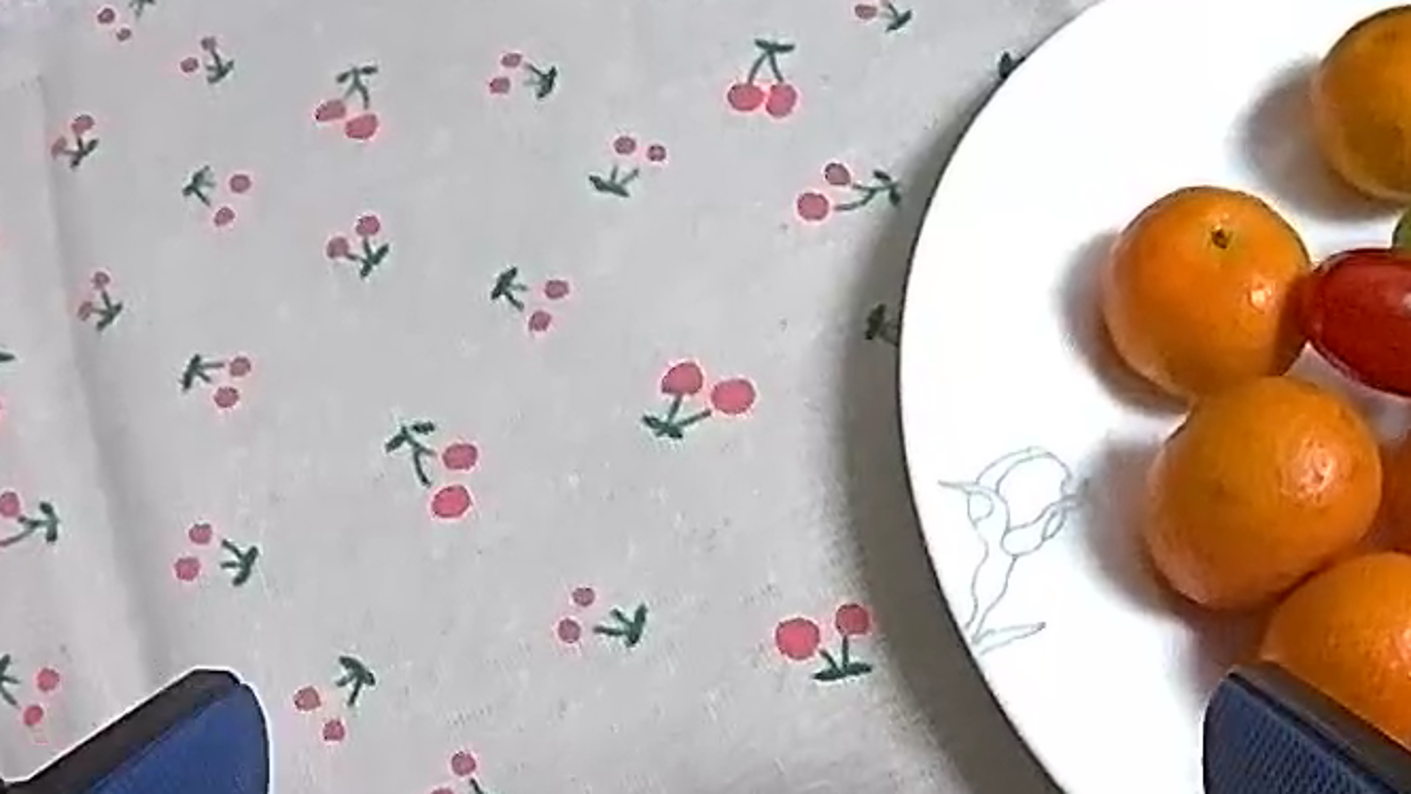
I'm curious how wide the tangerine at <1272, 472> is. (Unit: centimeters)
3.5 cm

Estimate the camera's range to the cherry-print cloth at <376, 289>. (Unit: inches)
10.6 in

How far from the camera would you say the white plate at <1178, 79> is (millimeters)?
268 mm

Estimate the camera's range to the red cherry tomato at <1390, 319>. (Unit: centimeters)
21.3 cm

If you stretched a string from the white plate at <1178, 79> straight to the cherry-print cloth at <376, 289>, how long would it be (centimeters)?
14.4 cm

